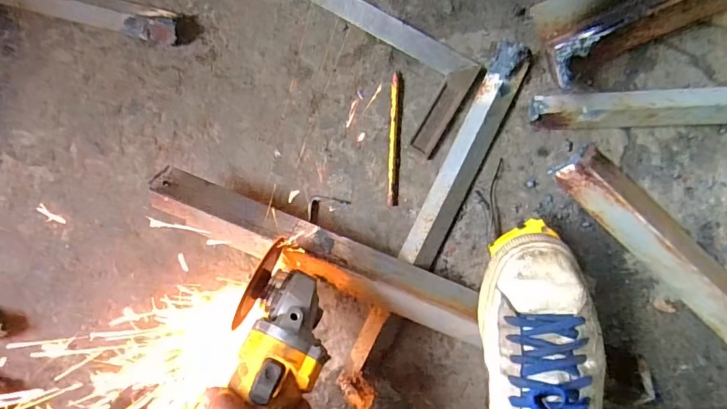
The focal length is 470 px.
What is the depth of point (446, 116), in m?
0.50
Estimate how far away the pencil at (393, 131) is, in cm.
50.6
